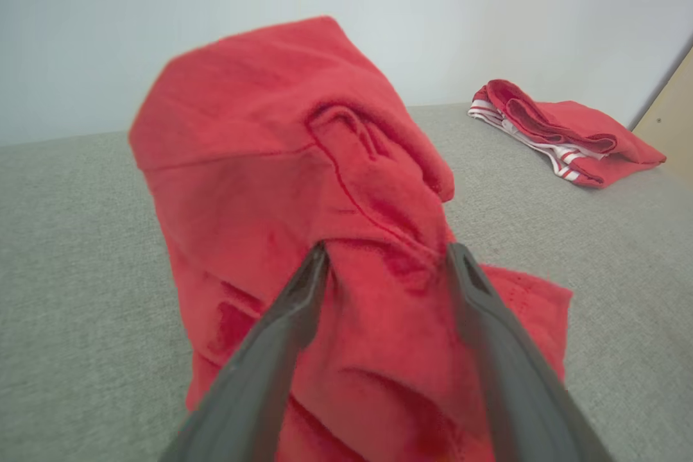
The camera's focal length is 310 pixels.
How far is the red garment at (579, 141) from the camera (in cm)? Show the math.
Physical span ≈ 18.2 cm
Edges: (494, 80), (627, 175)
Span in the image = √((627 - 494)² + (175 - 80)²) = 163 px
Depth = focal length · physical span / span in the image = 310 · 18.2 / 163 = 34.6 cm
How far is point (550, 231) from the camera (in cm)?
23.5
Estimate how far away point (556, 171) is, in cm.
30.2
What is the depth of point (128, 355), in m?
0.116
